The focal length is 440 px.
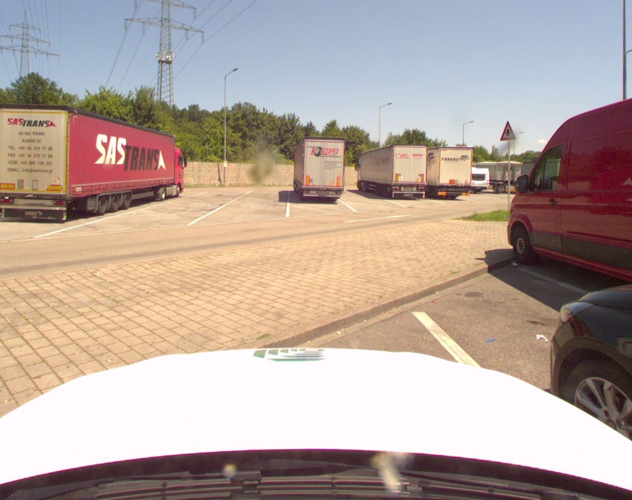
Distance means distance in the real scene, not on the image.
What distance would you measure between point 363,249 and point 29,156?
12228 millimetres

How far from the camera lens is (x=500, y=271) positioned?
7.71 meters

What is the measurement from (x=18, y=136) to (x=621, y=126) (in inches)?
646

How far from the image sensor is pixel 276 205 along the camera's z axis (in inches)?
957

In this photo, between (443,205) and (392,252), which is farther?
(443,205)

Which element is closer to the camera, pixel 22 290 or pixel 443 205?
pixel 22 290

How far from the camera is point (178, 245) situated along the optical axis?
10246 millimetres

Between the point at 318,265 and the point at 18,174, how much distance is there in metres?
12.5

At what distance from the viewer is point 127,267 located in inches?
270

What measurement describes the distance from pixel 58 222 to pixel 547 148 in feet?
49.8

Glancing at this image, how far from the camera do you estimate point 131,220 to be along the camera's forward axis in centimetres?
1637

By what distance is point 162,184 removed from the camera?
25.2 m

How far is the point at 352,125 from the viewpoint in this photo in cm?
7316

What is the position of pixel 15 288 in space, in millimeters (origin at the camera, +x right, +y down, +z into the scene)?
(-3915, 490, 5552)

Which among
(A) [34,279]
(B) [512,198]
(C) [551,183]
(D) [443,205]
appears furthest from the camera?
(D) [443,205]

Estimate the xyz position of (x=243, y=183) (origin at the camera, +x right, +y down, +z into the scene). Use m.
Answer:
(-8.49, -7.54, 49.71)

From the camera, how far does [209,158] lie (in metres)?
48.4

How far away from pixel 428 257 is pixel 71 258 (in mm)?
6807

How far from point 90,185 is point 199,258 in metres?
10.7

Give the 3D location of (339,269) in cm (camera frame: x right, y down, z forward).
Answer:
(35, 28, 728)

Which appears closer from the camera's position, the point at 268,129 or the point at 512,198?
the point at 512,198

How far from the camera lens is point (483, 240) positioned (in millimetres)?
10598

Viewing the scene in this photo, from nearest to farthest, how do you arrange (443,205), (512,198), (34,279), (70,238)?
(34,279) → (512,198) → (70,238) → (443,205)
